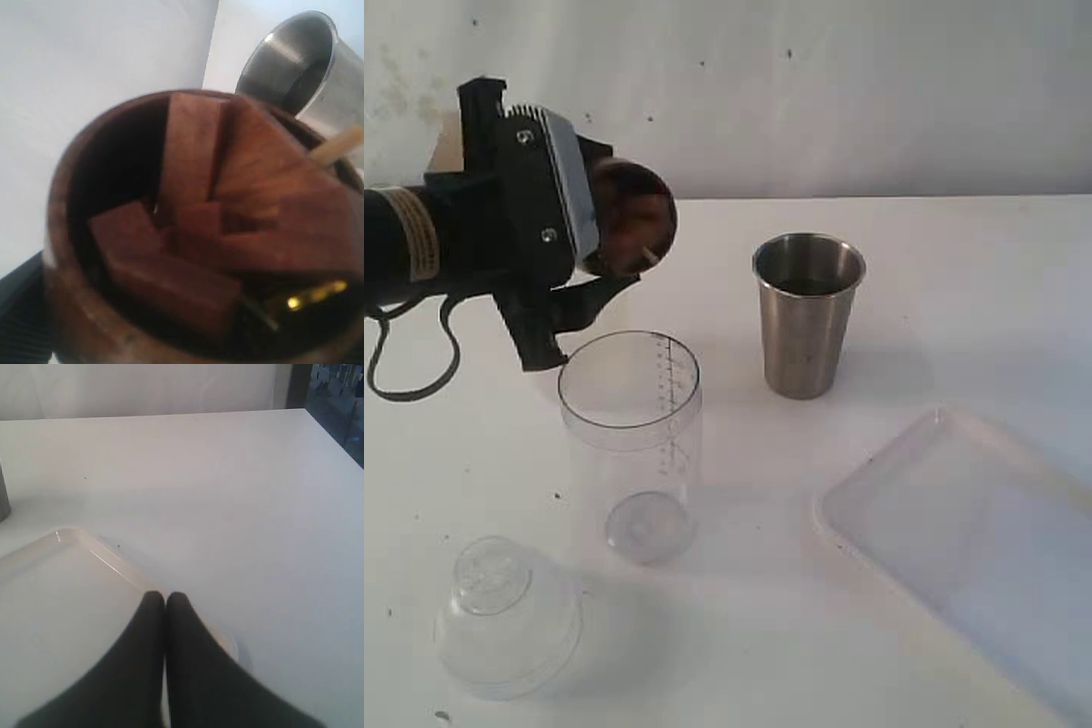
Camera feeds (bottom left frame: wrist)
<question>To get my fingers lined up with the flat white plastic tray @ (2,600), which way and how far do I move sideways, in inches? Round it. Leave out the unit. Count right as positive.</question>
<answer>-6</answer>
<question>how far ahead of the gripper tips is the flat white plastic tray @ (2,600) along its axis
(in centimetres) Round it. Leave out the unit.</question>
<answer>20</answer>
